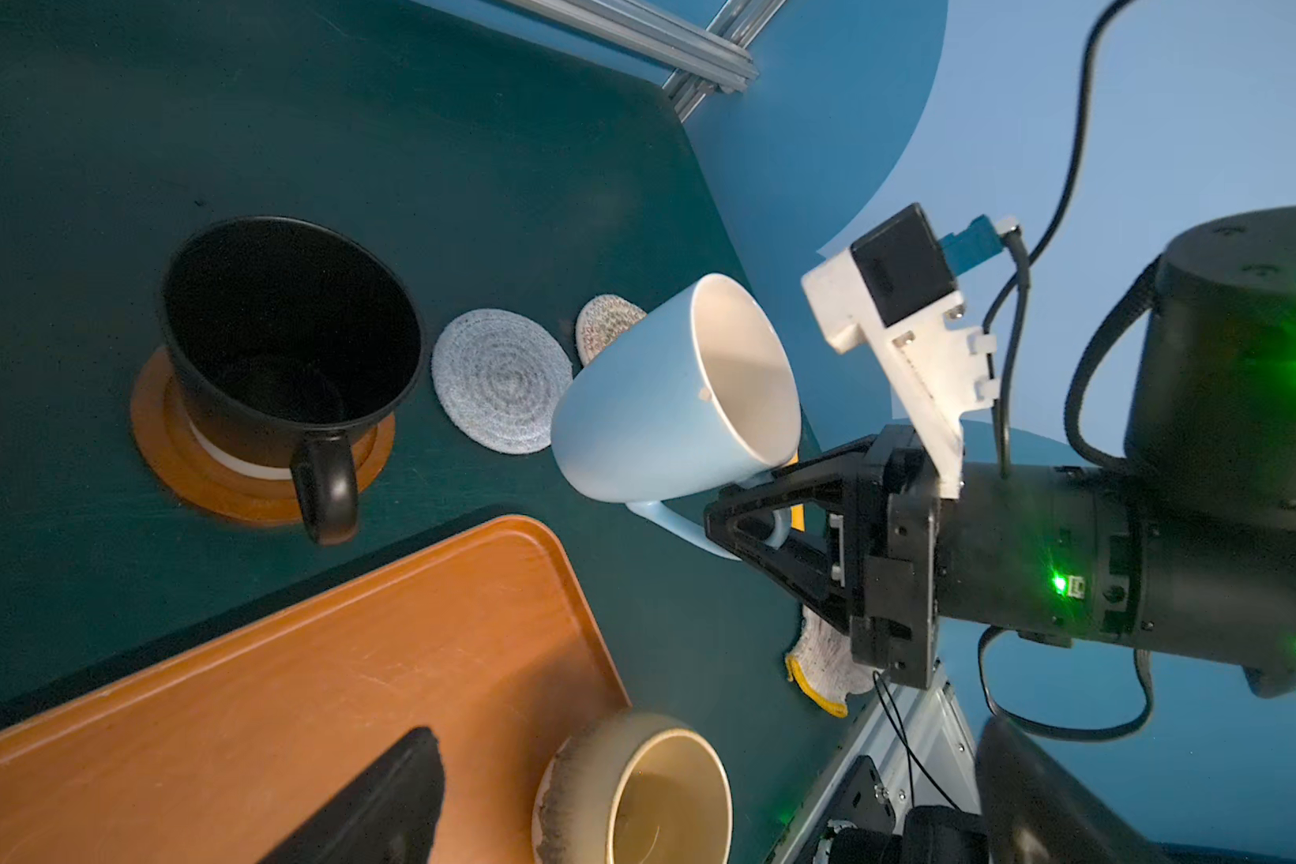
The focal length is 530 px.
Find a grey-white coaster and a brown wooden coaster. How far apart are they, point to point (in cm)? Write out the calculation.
Grey-white coaster: at (504, 381), depth ~ 37.3 cm
Brown wooden coaster: at (208, 474), depth ~ 25.1 cm
Gap across the image ~ 10.6 cm
Depth gap = 37.3 - 25.1 = 12.2 cm
Distance = sqrt(gap across the image**2 + depth gap**2) = sqrt(10.6**2 + 12.2**2) = 16.2 cm
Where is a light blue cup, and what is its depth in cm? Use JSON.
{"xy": [668, 399], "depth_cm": 21.1}
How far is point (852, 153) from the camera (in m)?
0.594
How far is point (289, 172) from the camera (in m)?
0.325
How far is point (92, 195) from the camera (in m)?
0.260
